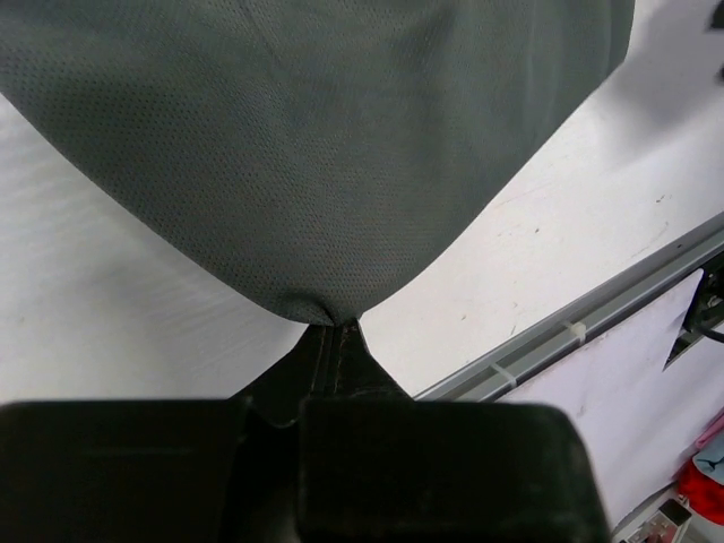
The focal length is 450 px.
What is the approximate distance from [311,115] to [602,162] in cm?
18.0

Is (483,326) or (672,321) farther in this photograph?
(672,321)

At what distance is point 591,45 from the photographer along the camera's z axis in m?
0.19

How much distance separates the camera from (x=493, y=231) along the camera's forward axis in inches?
8.70

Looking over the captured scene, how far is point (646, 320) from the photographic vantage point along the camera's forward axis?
0.34m

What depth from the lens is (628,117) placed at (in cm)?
23.3

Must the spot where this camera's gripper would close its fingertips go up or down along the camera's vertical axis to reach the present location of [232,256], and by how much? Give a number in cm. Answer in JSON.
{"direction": "up", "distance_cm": 2.3}

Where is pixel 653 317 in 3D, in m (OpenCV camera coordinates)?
(0.233, 0.032, 0.341)

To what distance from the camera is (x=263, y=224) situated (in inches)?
5.17

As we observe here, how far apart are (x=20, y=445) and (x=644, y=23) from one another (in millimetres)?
274

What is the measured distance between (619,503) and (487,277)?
51.3 cm

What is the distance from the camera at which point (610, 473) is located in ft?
1.58

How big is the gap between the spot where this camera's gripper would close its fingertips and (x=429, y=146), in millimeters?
71

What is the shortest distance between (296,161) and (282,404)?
0.08 meters

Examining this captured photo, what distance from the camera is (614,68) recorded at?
20.0 cm

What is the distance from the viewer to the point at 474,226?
0.21m

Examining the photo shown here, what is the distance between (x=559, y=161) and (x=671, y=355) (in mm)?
293

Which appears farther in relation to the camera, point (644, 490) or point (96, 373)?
point (644, 490)

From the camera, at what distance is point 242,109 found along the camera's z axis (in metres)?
0.12

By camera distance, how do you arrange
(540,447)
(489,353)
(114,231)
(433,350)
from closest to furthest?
(540,447)
(114,231)
(433,350)
(489,353)

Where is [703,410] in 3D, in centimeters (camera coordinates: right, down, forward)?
(43.7, 16.8, 54.9)

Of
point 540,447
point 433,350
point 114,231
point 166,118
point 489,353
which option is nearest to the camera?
point 540,447

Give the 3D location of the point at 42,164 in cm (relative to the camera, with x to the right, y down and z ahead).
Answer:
(-8.6, -3.1, 12.2)

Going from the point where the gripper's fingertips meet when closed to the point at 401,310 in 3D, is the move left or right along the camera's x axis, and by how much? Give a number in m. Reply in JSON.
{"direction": "right", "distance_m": 0.028}

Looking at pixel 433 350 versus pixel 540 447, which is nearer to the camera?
pixel 540 447

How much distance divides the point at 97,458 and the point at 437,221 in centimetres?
14.4

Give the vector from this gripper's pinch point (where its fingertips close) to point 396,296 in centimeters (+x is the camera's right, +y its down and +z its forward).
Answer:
(2.5, -0.7, 5.9)
